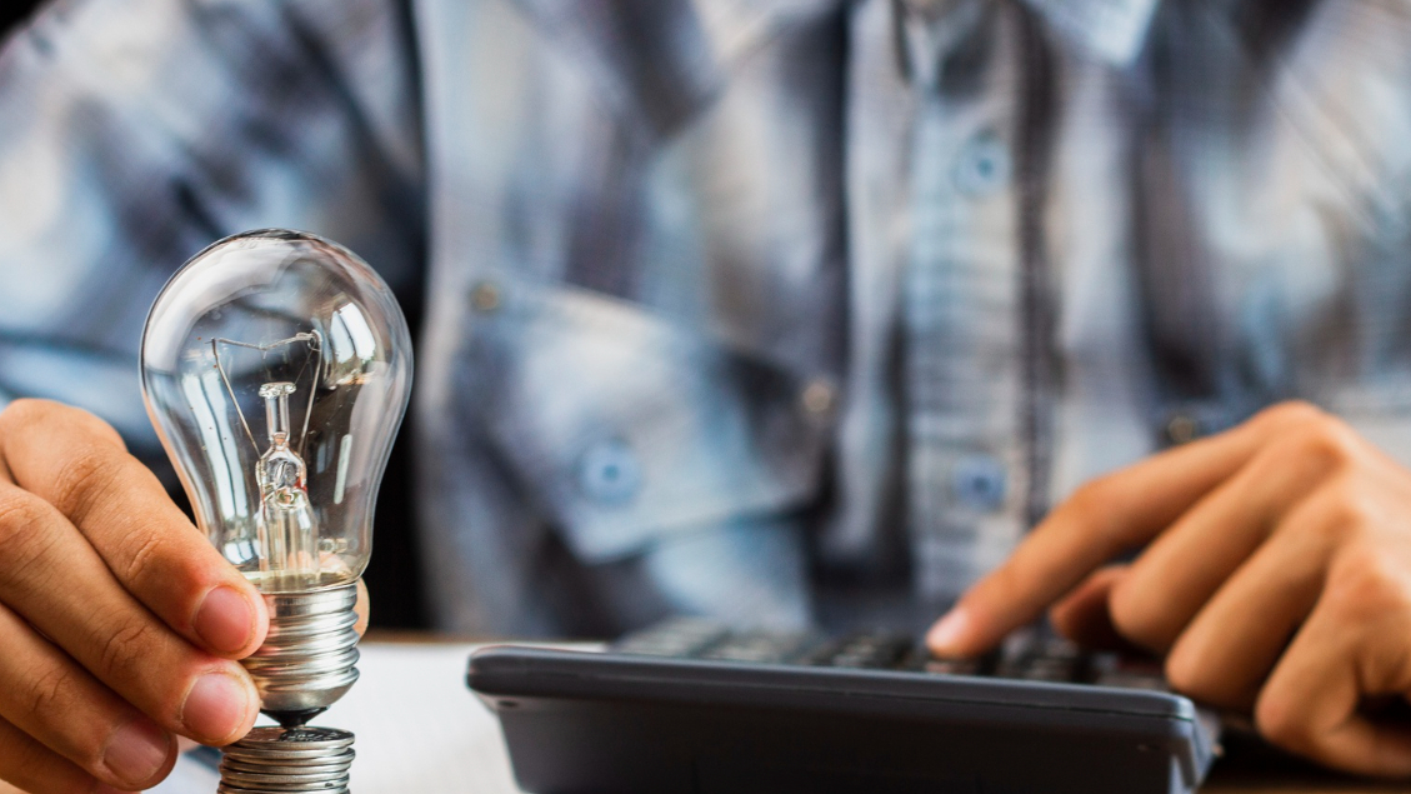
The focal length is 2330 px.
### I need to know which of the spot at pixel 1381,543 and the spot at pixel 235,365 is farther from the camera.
The spot at pixel 1381,543.

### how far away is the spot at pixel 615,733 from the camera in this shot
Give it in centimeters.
54 centimetres.

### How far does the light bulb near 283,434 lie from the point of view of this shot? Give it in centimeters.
49 centimetres.

